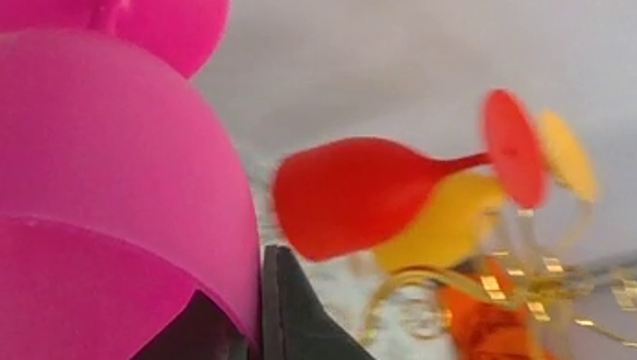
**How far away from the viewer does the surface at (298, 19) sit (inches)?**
25.9 inches, roughly.

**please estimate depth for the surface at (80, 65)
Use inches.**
Around 4.9 inches.

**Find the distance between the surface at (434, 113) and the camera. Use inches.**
I'd estimate 30.6 inches.

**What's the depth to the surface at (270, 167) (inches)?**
Roughly 33.9 inches.

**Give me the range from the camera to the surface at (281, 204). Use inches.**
The camera is 21.7 inches from the surface at (281, 204).

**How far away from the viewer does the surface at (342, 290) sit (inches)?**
35.4 inches or so.

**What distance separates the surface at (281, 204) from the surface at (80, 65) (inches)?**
About 16.8 inches, straight-line.

